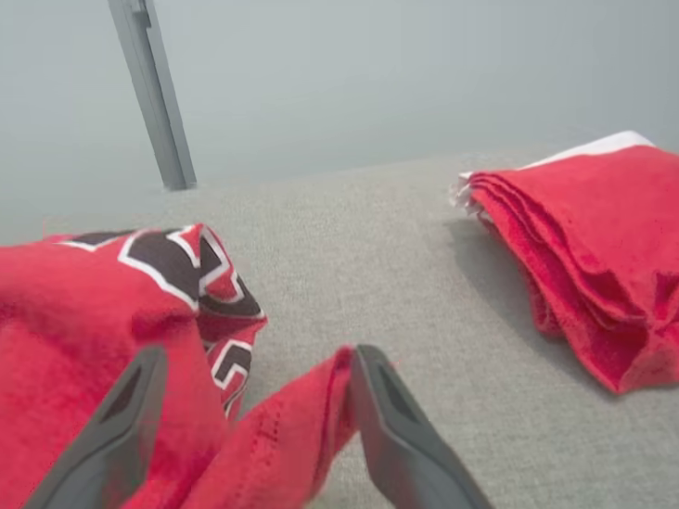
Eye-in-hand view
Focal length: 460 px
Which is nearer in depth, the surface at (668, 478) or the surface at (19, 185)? The surface at (668, 478).
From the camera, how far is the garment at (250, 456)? 0.110 m.
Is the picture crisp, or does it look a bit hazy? A bit hazy and soft
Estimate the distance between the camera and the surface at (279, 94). 0.688 m.
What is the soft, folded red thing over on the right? A folded piece of red cloth
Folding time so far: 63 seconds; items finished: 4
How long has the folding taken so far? The folding has taken 63 seconds so far.
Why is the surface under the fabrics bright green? It isn't green; the surface under the fabrics is grey.
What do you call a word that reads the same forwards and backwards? A palindrome
